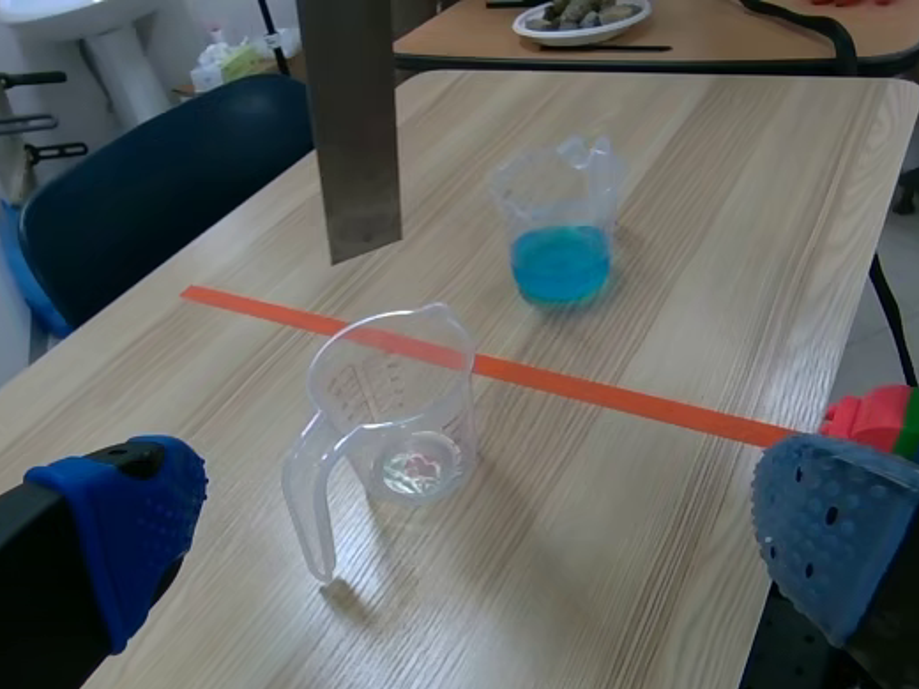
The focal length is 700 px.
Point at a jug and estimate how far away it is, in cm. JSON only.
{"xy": [389, 378], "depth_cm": 43.3}
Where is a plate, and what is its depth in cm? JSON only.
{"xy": [601, 34], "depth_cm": 87.2}
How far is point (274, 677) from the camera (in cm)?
35.5
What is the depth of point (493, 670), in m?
0.335
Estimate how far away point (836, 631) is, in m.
0.094
